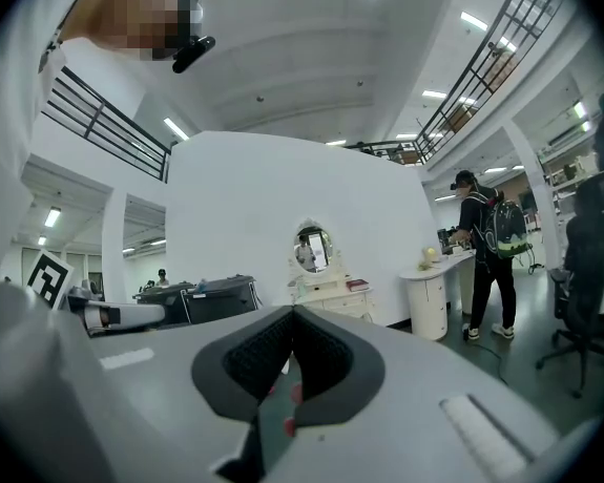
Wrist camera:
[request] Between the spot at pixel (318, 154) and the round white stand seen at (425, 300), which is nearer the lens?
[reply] the round white stand seen at (425, 300)
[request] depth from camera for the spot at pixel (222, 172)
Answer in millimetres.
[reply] 2075mm
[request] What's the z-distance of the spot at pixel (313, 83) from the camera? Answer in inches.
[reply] 135.7in
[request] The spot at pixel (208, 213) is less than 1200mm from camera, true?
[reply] nope
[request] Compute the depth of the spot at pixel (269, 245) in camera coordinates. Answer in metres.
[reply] 1.929m
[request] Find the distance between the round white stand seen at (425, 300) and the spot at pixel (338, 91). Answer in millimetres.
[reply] 5829mm
